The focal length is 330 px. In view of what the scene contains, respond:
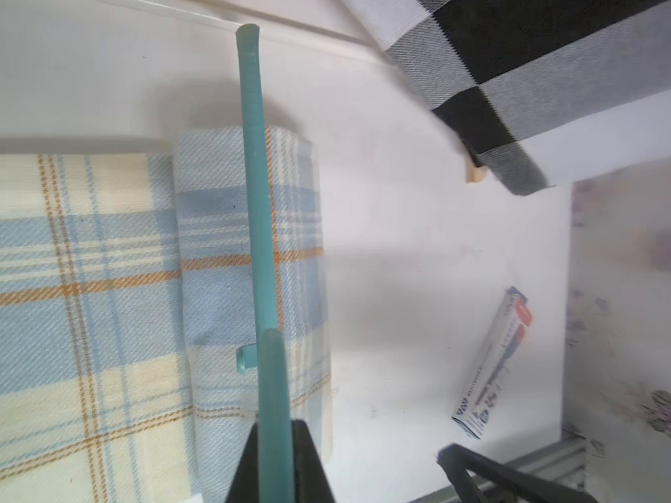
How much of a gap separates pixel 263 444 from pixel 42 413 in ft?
0.715

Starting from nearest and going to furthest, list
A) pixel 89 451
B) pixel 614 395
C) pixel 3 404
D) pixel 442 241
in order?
1. pixel 3 404
2. pixel 89 451
3. pixel 442 241
4. pixel 614 395

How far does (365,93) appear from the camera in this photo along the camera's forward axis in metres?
0.350

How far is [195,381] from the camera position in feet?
0.748

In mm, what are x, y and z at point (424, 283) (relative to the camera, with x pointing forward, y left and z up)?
(408, -100, -35)

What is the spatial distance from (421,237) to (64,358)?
35.7cm

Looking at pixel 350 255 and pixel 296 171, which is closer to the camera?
pixel 296 171

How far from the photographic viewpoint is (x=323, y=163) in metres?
0.321

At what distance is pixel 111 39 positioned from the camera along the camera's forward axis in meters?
0.214

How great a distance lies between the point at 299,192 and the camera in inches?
9.88

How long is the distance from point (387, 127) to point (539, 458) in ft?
1.799

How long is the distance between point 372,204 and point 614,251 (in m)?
0.529

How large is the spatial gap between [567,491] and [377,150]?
0.285 m

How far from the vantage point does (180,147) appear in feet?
0.683

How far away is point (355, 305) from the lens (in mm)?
348

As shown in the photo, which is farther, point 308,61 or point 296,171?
point 308,61

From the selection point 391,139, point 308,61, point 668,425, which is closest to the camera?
point 308,61

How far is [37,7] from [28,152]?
0.092m

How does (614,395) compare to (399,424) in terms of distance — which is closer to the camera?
(399,424)

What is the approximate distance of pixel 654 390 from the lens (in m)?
0.614

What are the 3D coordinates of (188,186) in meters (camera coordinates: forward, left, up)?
(0.212, 0.102, 0.042)

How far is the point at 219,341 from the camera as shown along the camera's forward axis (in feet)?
0.740

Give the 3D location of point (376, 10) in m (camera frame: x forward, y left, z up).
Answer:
(0.249, -0.028, 0.167)
